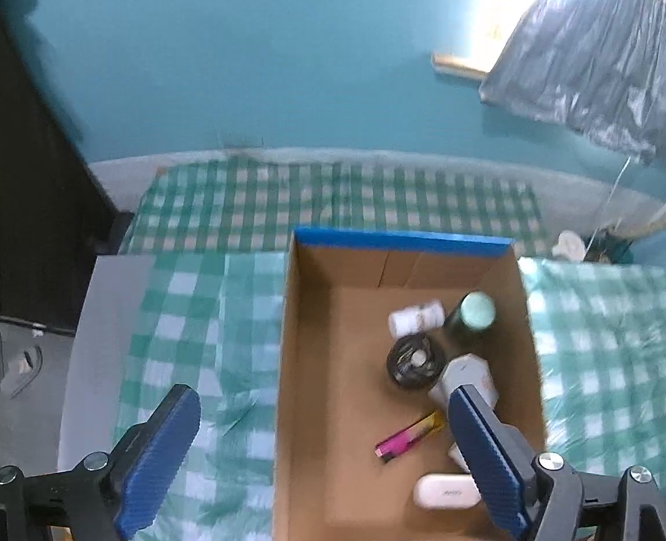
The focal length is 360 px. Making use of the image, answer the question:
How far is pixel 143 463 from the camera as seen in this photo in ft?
0.224

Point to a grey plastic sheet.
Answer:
[614,45]

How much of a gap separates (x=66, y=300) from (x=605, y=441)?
1.386 m

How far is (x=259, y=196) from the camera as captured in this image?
92.8 centimetres

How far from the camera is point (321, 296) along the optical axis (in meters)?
0.419

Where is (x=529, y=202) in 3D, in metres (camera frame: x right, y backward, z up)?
(0.589, -0.933, 0.211)

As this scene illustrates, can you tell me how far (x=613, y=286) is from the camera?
43.8 cm

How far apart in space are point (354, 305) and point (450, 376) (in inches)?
5.59

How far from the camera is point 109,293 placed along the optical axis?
41.0 cm

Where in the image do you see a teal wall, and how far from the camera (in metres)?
[238,45], 0.651 metres

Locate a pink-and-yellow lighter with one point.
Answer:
[409,436]

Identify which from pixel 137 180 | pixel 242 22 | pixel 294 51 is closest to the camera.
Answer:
pixel 242 22

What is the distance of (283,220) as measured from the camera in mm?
898

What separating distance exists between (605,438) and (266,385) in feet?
1.478

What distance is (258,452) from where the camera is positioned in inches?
13.01

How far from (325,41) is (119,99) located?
556 millimetres

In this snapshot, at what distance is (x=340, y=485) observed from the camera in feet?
1.035

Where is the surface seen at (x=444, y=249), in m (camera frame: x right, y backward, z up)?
(0.112, -0.345, 0.021)

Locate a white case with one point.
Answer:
(443, 492)

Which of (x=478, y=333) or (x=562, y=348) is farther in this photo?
(x=562, y=348)

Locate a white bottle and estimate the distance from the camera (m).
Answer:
[414,318], 0.375 m

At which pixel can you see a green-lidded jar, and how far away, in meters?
(475, 314), 0.344 meters

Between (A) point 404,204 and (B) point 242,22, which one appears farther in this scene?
(A) point 404,204
